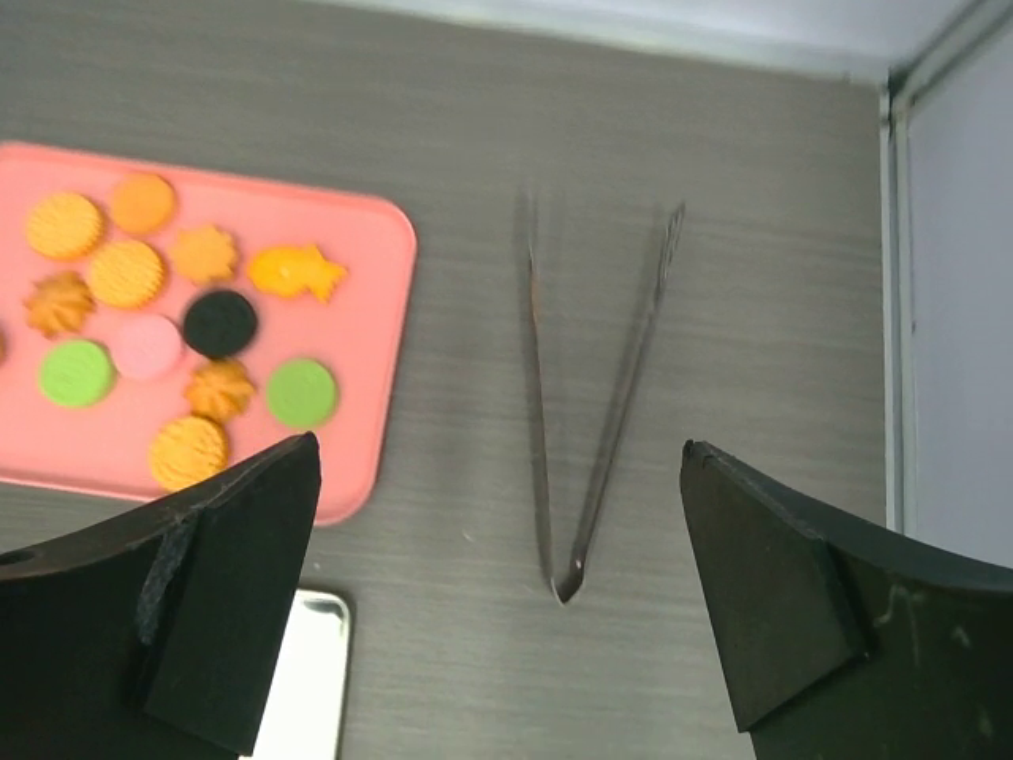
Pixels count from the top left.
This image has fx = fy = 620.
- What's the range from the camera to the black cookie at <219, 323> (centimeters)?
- approximately 39.8 centimeters
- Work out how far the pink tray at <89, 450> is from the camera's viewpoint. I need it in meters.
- approximately 0.387 meters
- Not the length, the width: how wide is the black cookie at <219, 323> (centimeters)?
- approximately 4.7 centimeters
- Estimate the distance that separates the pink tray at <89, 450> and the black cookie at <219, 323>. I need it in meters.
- approximately 0.112 meters
